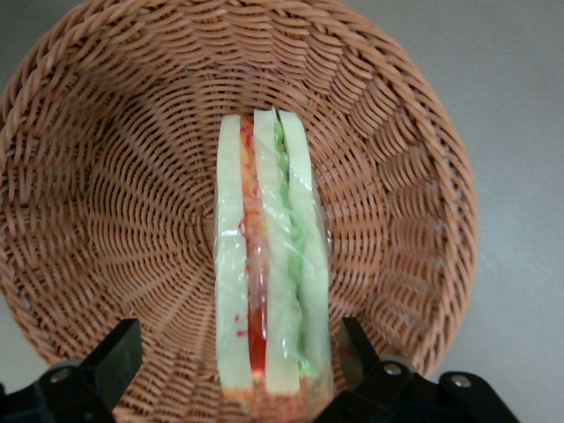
### Find the sandwich. Give the pixel, then the depth in meters.
[270, 291], 0.145 m

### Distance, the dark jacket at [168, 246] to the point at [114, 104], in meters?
Not in this picture.

### Say the depth of the point at [420, 174]. Report lengths in meters.
0.190

### Locate the basket and estimate the distance from the camera (meters).
[115, 176], 0.236 m

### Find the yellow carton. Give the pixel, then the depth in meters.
Yellow carton not found.

